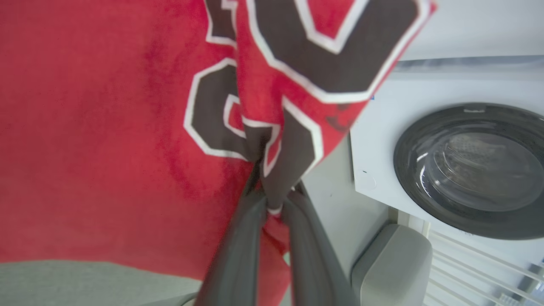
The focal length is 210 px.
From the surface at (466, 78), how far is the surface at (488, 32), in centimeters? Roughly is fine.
approximately 10 centimeters

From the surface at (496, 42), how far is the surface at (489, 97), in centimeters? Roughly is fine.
approximately 12 centimeters

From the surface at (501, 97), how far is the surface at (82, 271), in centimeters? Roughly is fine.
approximately 67 centimeters

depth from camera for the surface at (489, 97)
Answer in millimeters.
approximately 402 millimeters

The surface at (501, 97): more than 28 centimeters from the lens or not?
yes

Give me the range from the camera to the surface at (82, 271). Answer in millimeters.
approximately 128 millimeters

